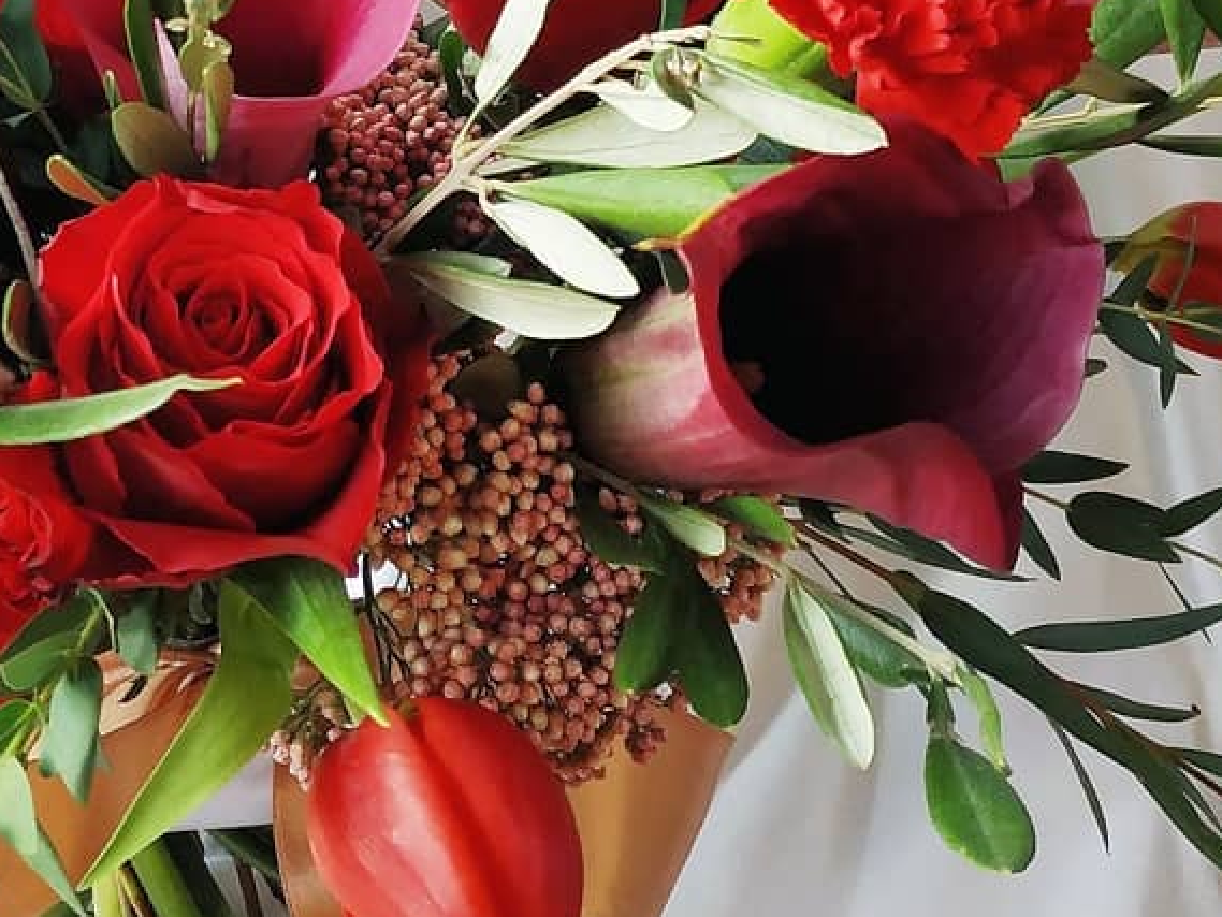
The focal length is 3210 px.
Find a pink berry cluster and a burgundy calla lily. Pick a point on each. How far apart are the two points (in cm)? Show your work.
Pink berry cluster: at (505, 576), depth ≈ 55.6 cm
Burgundy calla lily: at (860, 340), depth ≈ 53.7 cm
Offset across the image ≈ 7.1 cm
Depth offset = 55.6 - 53.7 = 1.9 cm
Straight-line distance = √(offset across the image² + depth offset²) = √(7.1² + 1.9²) = 7.3 cm
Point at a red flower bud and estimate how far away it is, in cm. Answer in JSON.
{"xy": [456, 875], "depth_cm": 52.8}
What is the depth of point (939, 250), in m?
0.516
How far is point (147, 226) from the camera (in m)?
0.499
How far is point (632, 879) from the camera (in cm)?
67.9
